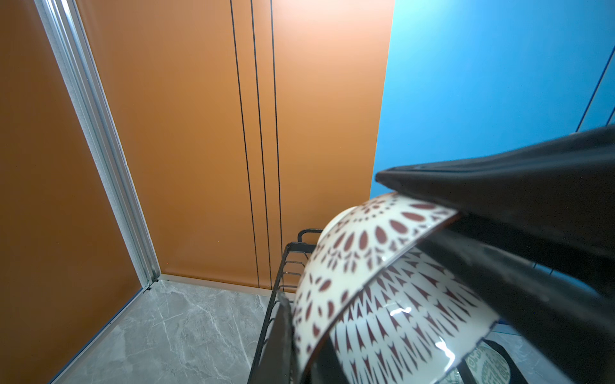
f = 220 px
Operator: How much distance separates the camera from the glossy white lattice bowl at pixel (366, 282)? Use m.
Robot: Approximately 0.057 metres.
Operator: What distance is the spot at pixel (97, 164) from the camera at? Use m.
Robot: I'd say 0.506 metres.
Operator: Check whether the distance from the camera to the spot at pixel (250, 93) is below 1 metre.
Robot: yes
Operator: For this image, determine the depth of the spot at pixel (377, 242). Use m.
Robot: Roughly 0.061 metres from the viewpoint.
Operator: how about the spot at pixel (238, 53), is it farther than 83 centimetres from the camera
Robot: no
